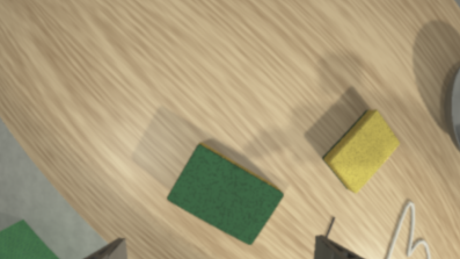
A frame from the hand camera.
### Which way should you move, and how far in each direction, so you point directly at the sponge @ column 362, row 150? Tell me briefly.
Just 6.7 inches right and 1.5 inches up.

### Which way should you move, and how far in each direction, so you point directly at the spot at pixel column 131, row 257? Tell me briefly.
Just 4.6 inches left and 4.2 inches down.

### Which way should you move, and how far in each direction, so you point directly at the spot at pixel column 253, row 90? Tell me briefly.
Just 1.6 inches right and 4.3 inches up.

### What distance separates the sponge @ column 362, row 150 from the camera? Tell me briefly.
Around 11.9 inches.

### how far sideways is the sponge @ column 225, row 194 from the tool tip
Answer in a sentence.
My estimate is 0.2 inches right.

### What is the depth gap between the gripper fingertips and the sponge @ column 225, row 194, along the approach direction only? Tell me briefly.
Close to 6.8 inches.

